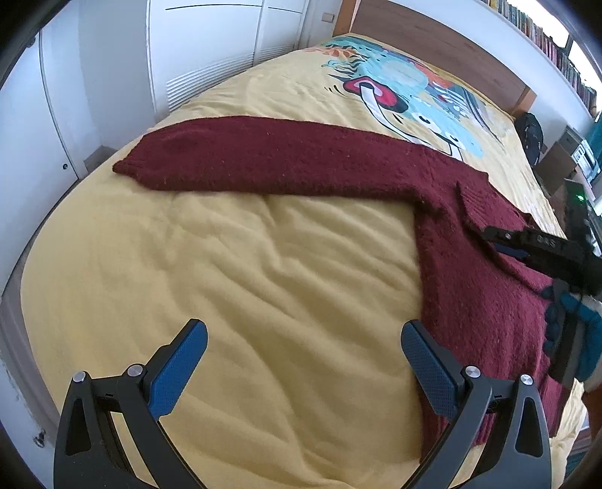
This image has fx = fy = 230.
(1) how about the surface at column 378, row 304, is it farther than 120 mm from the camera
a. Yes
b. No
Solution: a
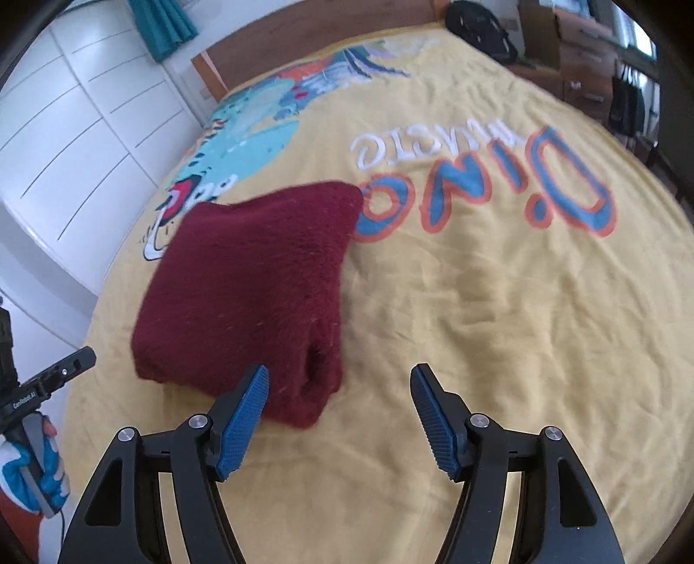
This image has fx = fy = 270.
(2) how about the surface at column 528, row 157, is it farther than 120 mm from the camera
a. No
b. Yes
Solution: b
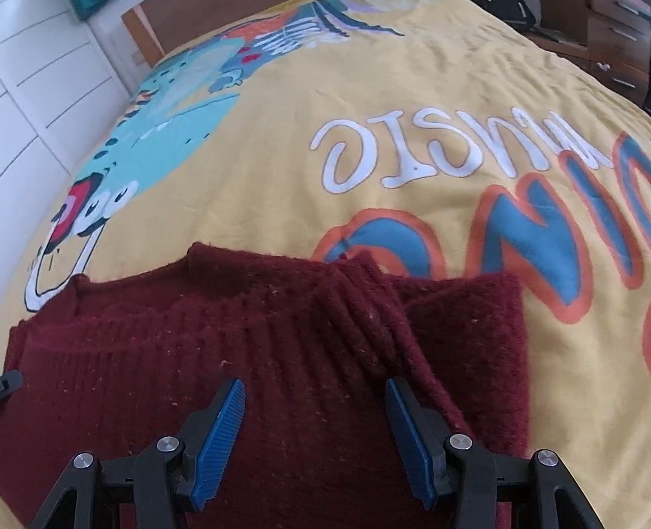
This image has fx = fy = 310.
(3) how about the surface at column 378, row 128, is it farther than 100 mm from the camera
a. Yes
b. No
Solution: a
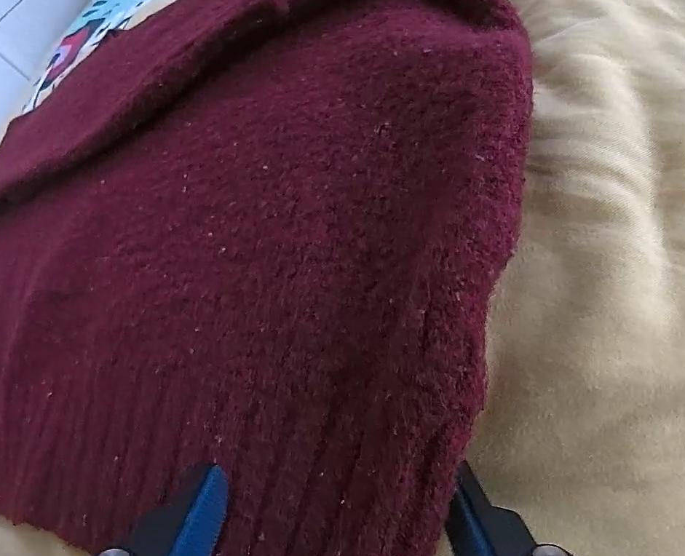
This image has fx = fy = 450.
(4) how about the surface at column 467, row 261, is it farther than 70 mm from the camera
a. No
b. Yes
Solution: b
